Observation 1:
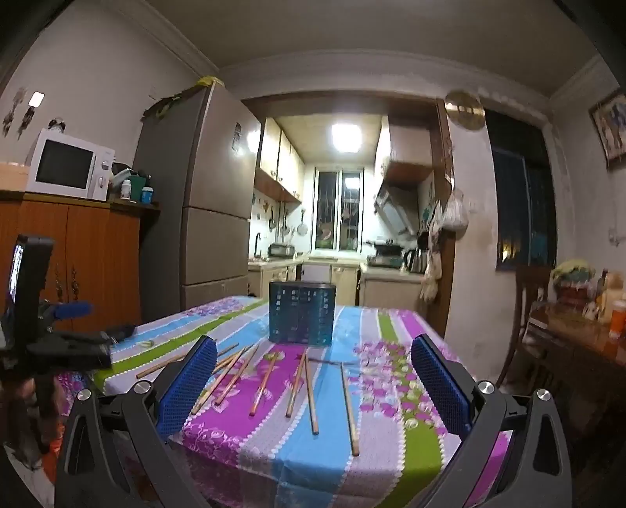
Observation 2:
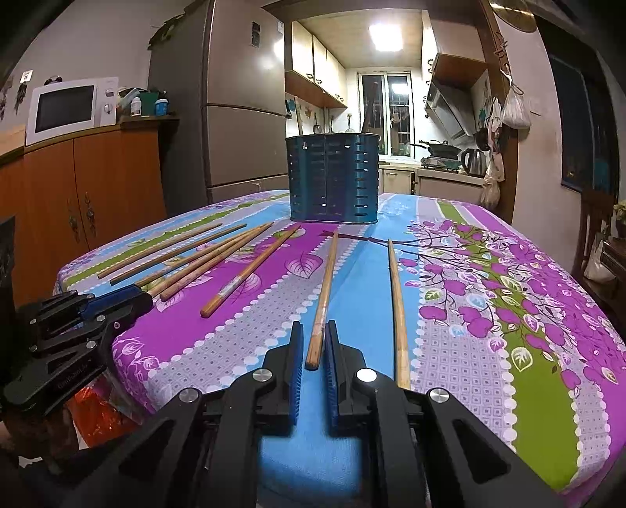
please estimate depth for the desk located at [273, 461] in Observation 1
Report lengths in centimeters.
Around 19cm
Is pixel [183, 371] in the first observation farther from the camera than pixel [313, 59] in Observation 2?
No
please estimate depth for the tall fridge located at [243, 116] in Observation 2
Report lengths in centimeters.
Around 90cm
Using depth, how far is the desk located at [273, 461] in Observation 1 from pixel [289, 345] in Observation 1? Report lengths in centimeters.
Around 33cm
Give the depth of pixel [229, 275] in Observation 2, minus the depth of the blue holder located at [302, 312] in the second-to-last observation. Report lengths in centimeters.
-30cm
